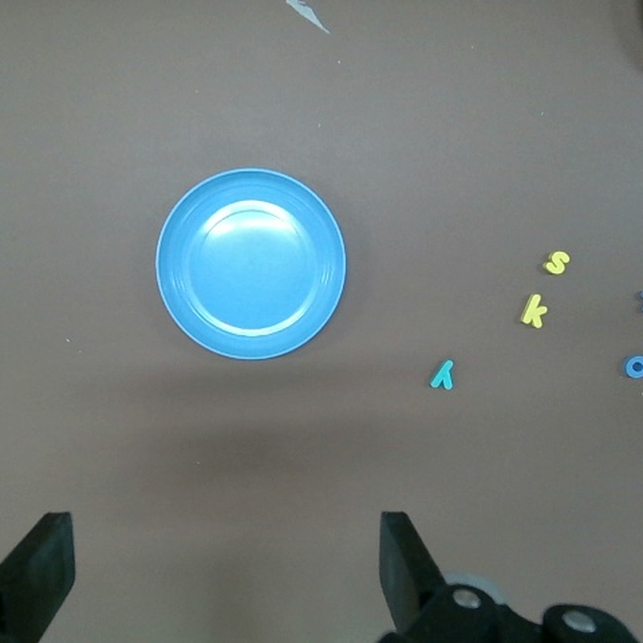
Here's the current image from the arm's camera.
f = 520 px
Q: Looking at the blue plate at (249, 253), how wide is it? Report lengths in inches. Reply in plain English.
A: The blue plate at (249, 253) is roughly 7.7 inches across.
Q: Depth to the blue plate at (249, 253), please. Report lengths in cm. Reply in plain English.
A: Measured from the camera, the blue plate at (249, 253) is 55.7 centimeters away.
